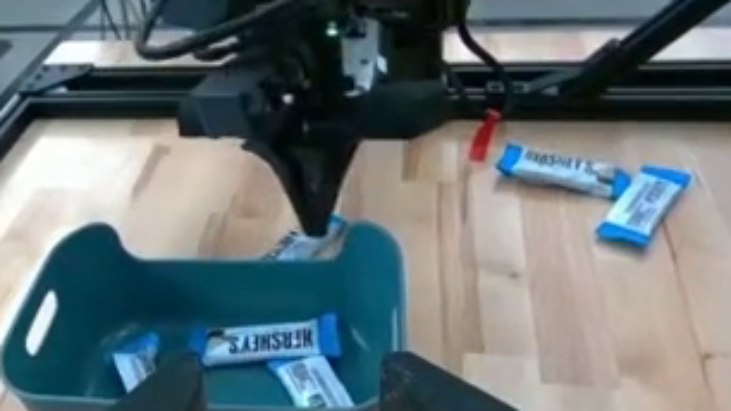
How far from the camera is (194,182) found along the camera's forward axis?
2.065ft

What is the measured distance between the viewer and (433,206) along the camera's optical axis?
598mm

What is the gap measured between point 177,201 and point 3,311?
0.539 ft

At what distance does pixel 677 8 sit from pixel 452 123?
18.5 cm

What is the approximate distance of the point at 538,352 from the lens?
0.479 m

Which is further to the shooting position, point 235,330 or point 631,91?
point 631,91

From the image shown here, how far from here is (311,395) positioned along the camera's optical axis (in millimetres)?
426

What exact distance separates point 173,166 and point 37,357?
0.920ft

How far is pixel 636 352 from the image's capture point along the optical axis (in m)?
0.480

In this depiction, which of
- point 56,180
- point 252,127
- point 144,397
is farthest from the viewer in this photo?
point 56,180

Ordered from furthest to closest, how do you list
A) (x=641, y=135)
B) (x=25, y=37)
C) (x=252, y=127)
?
(x=25, y=37)
(x=641, y=135)
(x=252, y=127)

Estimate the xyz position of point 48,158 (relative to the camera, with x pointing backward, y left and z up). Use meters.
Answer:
(-0.664, 0.284, 0.043)

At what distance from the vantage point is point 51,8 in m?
3.244

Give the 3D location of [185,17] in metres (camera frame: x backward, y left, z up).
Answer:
(-0.421, 0.100, 0.103)

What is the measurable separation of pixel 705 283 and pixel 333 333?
9.47 inches

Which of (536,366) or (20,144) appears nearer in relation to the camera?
(536,366)

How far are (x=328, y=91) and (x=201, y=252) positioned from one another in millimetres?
160

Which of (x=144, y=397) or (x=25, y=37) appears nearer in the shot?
(x=144, y=397)

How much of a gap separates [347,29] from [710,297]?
279 mm

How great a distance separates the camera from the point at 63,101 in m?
0.718

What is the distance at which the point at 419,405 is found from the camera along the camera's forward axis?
9.0 cm

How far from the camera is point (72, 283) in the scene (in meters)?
0.439

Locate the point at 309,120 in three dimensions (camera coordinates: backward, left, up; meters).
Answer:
(-0.488, 0.037, 0.053)
